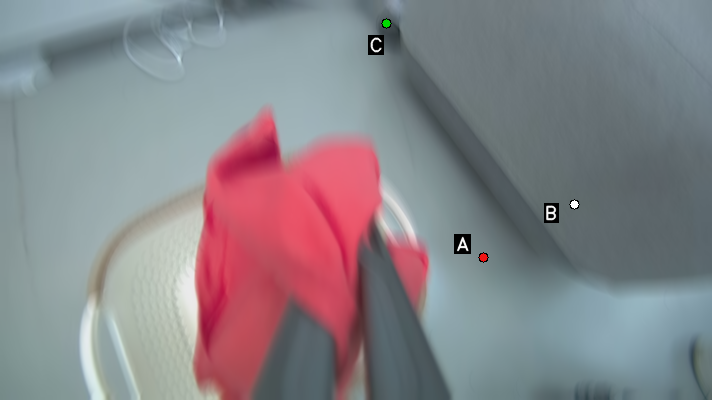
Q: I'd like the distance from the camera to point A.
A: 18.9 in
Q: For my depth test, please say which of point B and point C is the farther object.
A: point C
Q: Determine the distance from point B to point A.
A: 7.2 in
